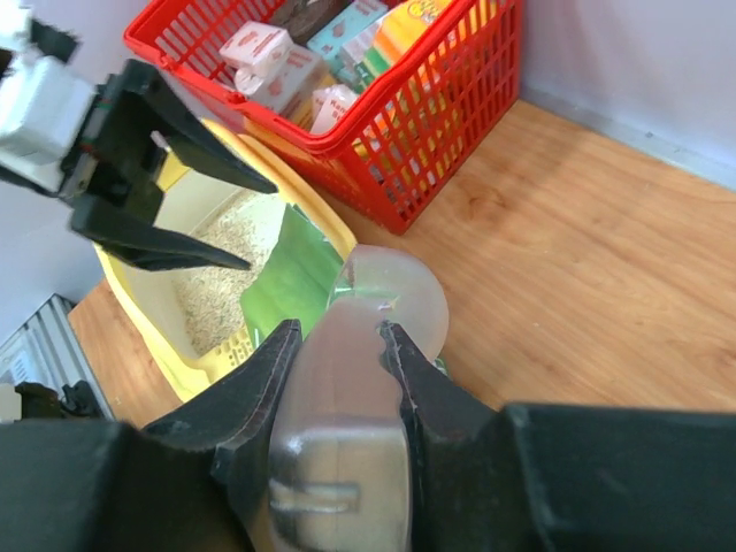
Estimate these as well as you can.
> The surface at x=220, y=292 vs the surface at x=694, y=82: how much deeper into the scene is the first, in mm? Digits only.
204
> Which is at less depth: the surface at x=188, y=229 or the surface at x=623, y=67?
surface at x=623, y=67
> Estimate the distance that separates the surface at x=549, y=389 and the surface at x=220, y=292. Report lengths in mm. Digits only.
454
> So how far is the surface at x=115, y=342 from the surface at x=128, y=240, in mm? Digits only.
541
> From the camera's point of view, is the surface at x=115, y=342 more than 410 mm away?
yes
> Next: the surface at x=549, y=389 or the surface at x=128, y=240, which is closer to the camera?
surface at x=128, y=240
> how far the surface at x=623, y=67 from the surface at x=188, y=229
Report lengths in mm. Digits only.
628
